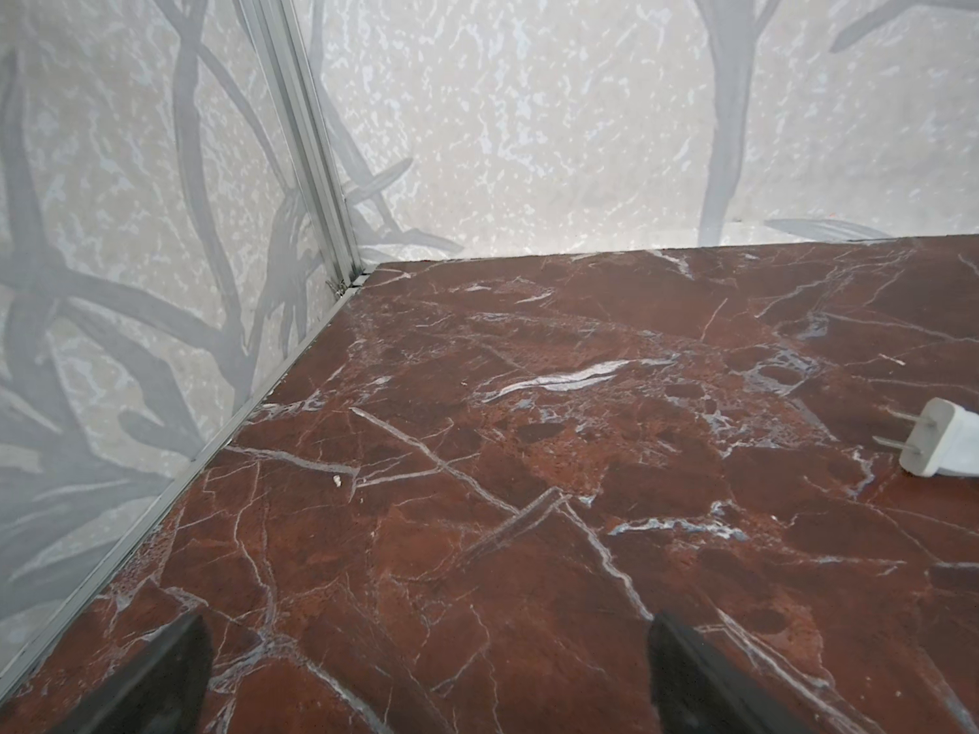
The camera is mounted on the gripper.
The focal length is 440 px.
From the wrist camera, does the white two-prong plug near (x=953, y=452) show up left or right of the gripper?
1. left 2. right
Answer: 2. right
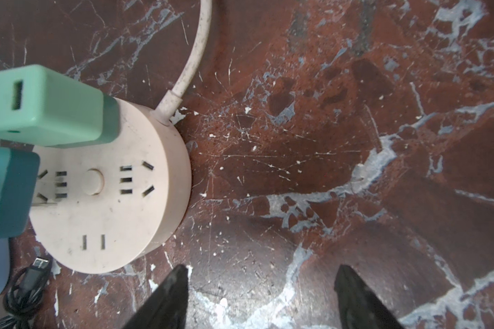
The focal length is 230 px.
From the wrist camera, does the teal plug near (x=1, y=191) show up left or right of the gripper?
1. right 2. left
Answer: 2. left
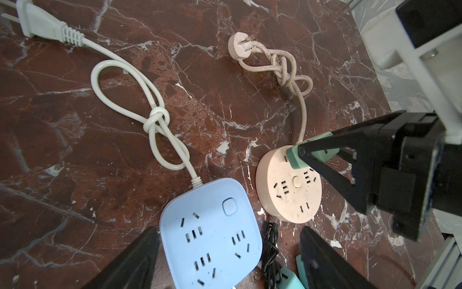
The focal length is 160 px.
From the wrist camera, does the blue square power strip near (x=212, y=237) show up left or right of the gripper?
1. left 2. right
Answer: 1. left
